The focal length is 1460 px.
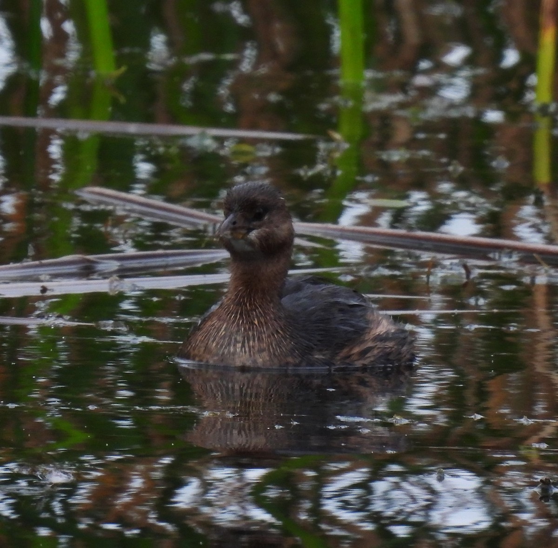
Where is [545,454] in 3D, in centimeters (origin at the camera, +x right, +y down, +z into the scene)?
(100, 68, 545)

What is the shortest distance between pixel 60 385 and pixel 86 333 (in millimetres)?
926

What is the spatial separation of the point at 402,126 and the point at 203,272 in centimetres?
564

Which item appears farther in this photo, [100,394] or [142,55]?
[142,55]

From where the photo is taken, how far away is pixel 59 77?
50.4 ft

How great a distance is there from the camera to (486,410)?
6.09 meters

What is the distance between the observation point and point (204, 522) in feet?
15.1

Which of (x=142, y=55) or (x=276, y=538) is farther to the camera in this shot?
(x=142, y=55)

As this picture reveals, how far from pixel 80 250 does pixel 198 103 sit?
215 inches

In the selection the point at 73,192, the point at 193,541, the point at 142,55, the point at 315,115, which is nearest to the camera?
the point at 193,541

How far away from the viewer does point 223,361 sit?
703cm

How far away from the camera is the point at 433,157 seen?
12359mm

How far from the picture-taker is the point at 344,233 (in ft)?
29.8

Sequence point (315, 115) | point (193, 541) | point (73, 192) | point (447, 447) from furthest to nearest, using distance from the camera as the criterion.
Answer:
point (315, 115) → point (73, 192) → point (447, 447) → point (193, 541)

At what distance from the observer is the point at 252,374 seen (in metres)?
6.96

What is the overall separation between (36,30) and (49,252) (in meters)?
3.63

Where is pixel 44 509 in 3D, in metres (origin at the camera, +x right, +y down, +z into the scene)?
(-0.75, 0.76, 4.70)

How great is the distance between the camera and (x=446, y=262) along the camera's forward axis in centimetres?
885

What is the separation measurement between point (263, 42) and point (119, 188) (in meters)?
6.87

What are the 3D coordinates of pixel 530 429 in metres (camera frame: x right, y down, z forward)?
(1.00, 0.62, 5.80)

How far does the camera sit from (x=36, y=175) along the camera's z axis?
1121cm

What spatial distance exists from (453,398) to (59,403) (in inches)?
66.2
